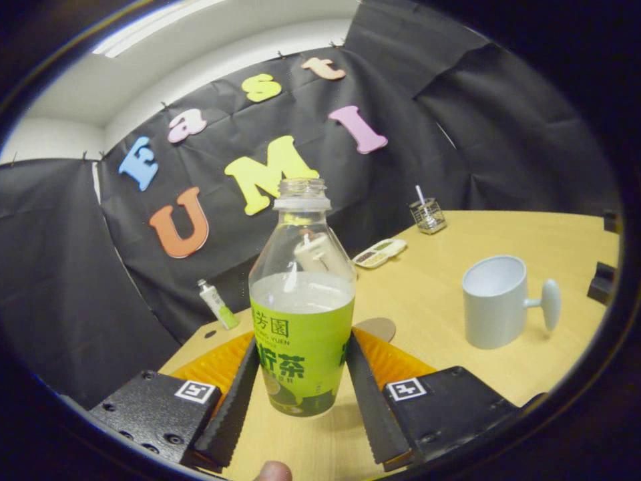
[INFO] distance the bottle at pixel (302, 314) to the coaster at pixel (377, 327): 29.6 centimeters
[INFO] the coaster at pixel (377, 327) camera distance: 33.9 centimeters
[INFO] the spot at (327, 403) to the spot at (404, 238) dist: 72.8 centimeters
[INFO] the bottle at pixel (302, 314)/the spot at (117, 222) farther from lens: the spot at (117, 222)
